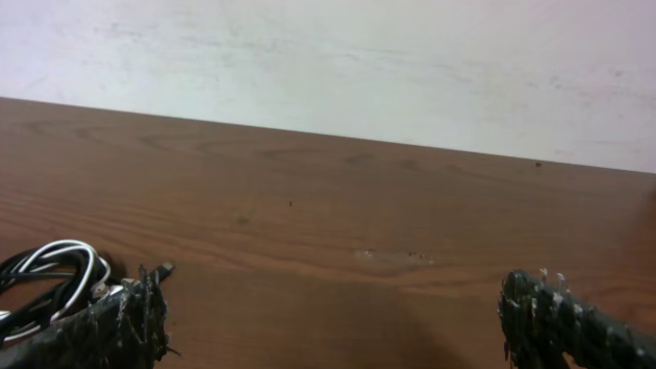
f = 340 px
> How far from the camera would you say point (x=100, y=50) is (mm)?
573 millimetres.
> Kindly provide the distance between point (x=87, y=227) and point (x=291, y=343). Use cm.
25.6 centimetres.
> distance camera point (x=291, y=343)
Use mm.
263 millimetres.
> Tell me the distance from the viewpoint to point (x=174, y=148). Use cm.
52.2 centimetres.
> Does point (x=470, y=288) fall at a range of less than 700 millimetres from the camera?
Yes.
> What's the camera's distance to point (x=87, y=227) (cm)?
35.4 centimetres.
